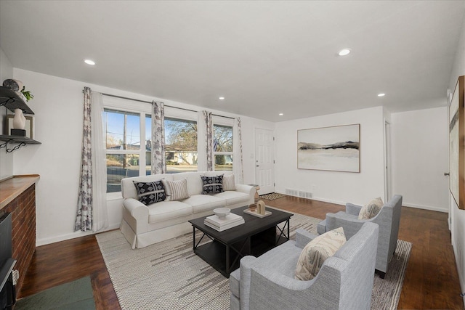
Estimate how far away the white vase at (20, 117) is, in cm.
216.4
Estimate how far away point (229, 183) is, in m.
4.152
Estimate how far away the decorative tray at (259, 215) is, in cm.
273.4
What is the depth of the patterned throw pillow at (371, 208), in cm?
211.7
